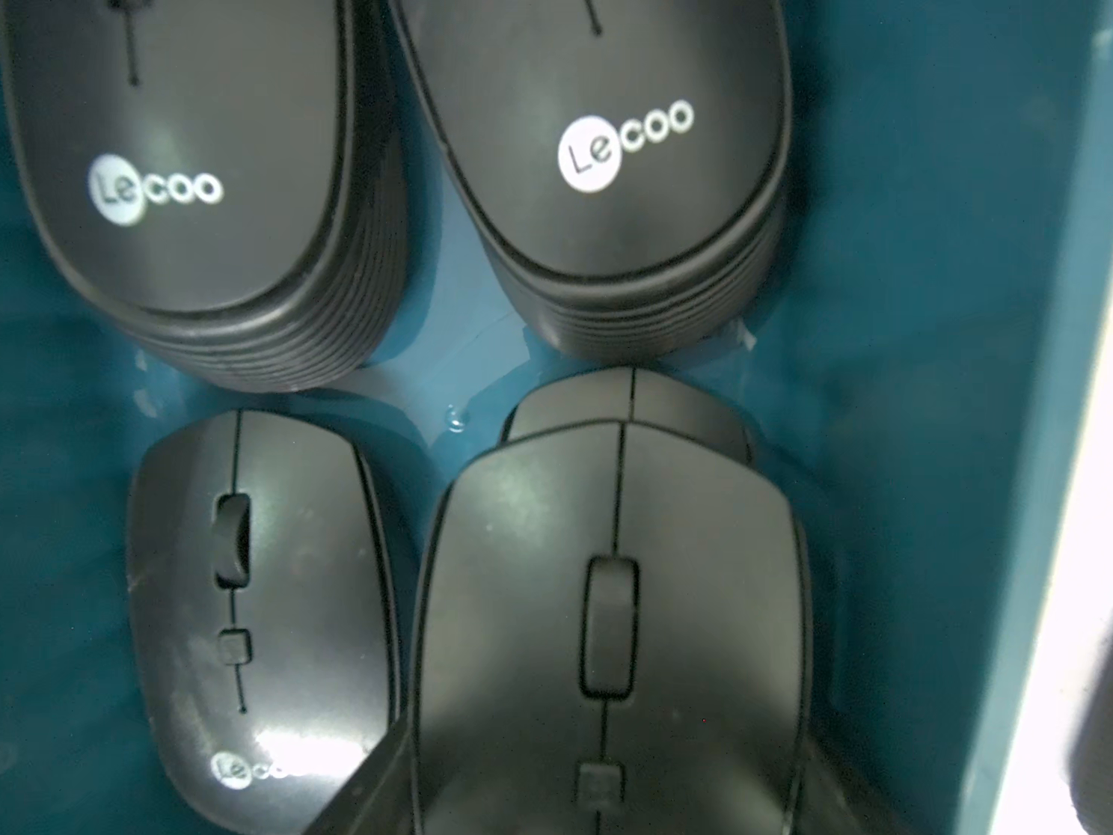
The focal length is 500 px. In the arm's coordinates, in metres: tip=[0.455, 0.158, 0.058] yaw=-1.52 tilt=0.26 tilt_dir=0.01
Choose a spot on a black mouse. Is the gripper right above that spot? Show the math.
Black mouse: at (614, 607)
Spot straight below the gripper: (596, 727)
Error right in the picture ≈ 0.002 m
Error up in the picture ≈ 0.034 m
Picture right, in the arm's axes = (cos(yaw), sin(yaw)) = (cos(-1.52), sin(-1.52)) = (0.051, -0.999)
Picture up, in the arm's axes = (-sin(yaw), cos(yaw)) = (0.999, 0.051)
Move = error right × picture right + error up × picture up = 0.002 × (0.051, -0.999) + 0.034 × (0.999, 0.051) = (0.034, 0.000) m
Target = tip + move = (0.455, 0.158) + (0.034, 0.000) = (0.489, 0.158) m
Distance to move = √(0.034² + 0.000²) = 0.034 m
Lined up (within 0.02 m)? 0.034 ≥ 0.02, so no
